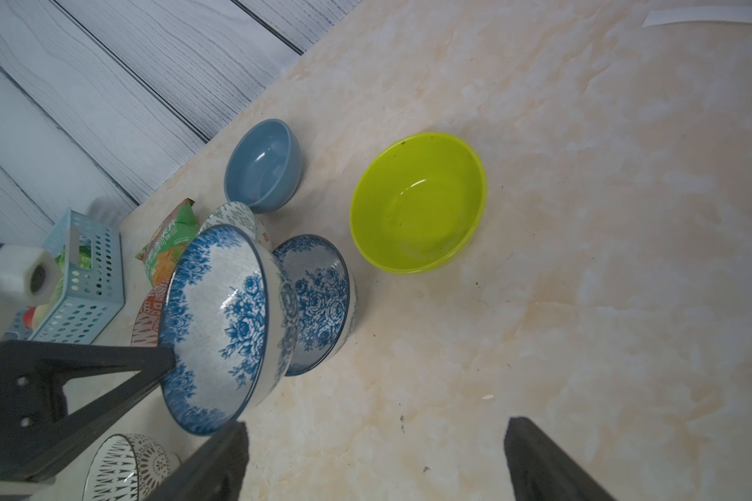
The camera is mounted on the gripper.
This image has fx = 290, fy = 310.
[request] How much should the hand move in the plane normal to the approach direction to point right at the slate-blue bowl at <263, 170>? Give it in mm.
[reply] left: 151, up: 13
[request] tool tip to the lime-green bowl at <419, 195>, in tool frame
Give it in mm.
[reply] right: 42, up: 18, forward: 198
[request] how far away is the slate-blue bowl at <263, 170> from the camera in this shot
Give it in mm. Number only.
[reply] 389
